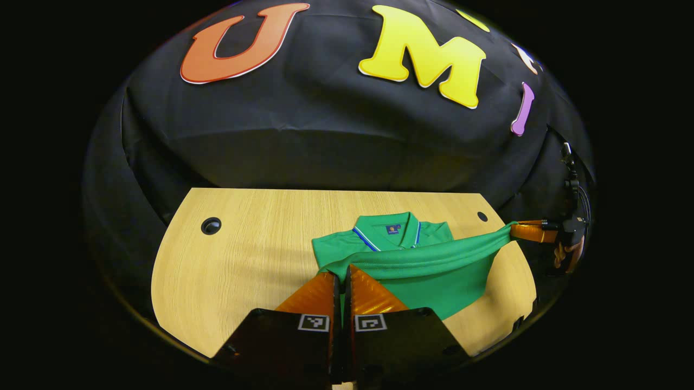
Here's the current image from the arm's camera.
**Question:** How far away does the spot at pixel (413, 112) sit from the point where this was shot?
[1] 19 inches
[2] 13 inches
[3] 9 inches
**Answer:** [2]

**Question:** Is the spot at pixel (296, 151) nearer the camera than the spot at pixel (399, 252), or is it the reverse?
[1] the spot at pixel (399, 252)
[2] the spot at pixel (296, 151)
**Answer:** [1]

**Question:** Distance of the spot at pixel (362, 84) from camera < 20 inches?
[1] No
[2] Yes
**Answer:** [2]

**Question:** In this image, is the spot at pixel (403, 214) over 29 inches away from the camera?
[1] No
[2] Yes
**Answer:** [1]

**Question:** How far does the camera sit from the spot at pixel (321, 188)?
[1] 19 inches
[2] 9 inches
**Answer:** [1]

